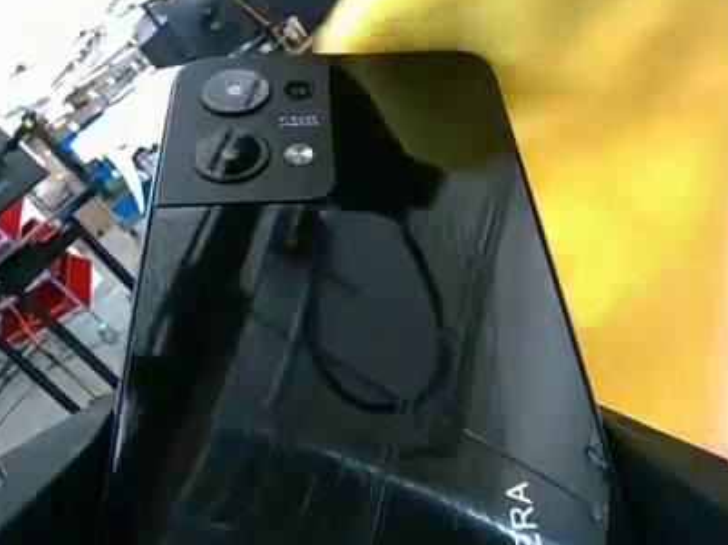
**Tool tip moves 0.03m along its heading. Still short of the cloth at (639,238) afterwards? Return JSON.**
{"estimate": true}

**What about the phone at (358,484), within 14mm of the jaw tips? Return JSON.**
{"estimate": false}

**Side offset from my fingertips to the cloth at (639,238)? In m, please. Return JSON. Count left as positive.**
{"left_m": -0.079}

